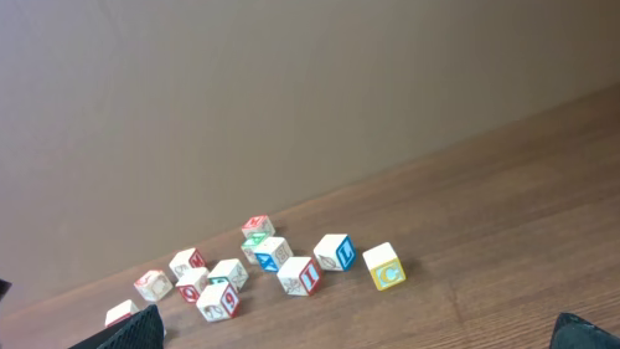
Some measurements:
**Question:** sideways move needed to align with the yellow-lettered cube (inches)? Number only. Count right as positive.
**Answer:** 0.9

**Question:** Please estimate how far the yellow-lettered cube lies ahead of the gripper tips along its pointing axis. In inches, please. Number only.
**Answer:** 9.6

